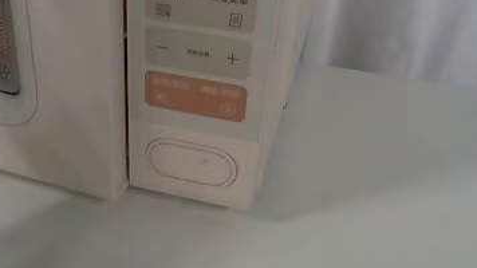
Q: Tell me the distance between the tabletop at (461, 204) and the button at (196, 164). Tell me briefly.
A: They're about 19.5 cm apart.
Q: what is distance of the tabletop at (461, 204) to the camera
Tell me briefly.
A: The camera is 36.7 cm from the tabletop at (461, 204).
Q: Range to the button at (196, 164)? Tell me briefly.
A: It's about 32.0 cm away.
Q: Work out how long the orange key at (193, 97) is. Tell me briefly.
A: Somewhere around 5.8 cm.
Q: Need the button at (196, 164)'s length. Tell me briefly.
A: close to 5.6 cm
